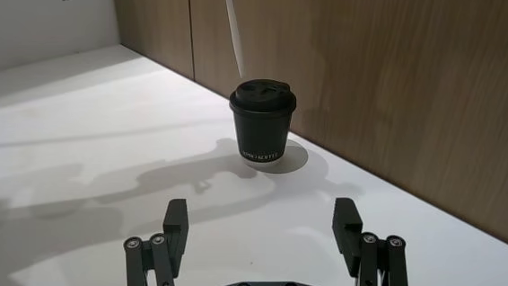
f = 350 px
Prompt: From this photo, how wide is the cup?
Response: Close to 7.3 cm.

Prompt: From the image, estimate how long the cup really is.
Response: Probably 11.4 cm.

